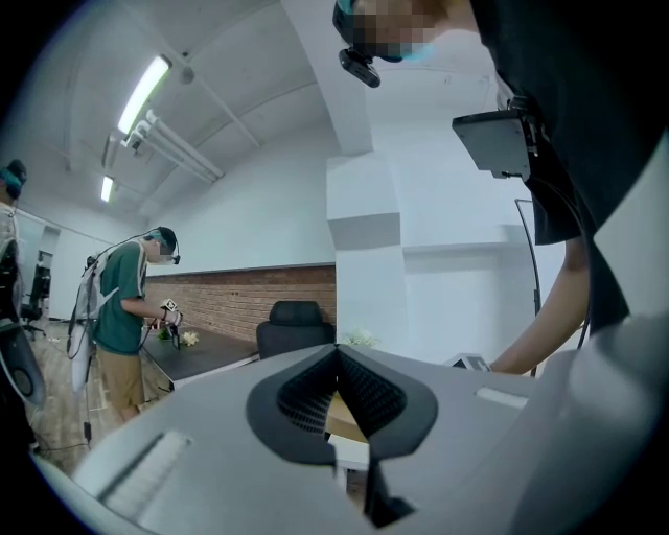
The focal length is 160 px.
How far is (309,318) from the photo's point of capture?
3.293ft

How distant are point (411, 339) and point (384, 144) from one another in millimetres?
1491

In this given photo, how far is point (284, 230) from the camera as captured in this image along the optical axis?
1183 millimetres

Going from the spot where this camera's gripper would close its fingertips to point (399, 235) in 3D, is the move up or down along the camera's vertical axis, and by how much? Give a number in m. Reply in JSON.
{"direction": "up", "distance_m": 0.242}

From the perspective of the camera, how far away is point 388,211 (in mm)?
782

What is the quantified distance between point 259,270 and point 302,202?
0.70 meters

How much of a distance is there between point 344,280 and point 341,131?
35.43 inches

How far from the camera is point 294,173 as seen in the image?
1287 millimetres

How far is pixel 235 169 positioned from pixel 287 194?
108.1 cm

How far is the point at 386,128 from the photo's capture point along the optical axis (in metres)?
1.12

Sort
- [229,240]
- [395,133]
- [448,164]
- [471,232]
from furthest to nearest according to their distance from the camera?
[229,240], [395,133], [448,164], [471,232]

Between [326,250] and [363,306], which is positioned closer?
[363,306]

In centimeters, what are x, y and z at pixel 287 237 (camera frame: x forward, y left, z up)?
(116.3, 35.4, 23.8)

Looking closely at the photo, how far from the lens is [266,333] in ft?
3.04

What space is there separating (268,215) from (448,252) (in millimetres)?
1425

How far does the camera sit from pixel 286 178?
51.19 inches

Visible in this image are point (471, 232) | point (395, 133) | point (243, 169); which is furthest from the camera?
point (243, 169)

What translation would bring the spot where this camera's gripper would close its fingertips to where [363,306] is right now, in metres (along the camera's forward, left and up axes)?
(0.762, -0.152, -0.159)

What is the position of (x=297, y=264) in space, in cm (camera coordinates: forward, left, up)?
(111.0, 26.5, 3.0)

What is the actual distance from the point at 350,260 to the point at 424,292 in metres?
0.53

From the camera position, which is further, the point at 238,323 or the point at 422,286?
the point at 238,323

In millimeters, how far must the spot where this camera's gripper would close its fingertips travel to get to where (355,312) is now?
800

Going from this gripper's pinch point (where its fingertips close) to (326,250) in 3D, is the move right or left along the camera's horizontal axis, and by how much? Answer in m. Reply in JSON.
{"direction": "left", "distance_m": 0.062}

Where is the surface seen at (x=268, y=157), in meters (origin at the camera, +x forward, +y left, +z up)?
(1.458, 0.731, 1.232)

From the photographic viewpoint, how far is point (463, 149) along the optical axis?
0.90 m

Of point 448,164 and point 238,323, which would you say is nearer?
point 448,164

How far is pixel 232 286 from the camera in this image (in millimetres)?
1401
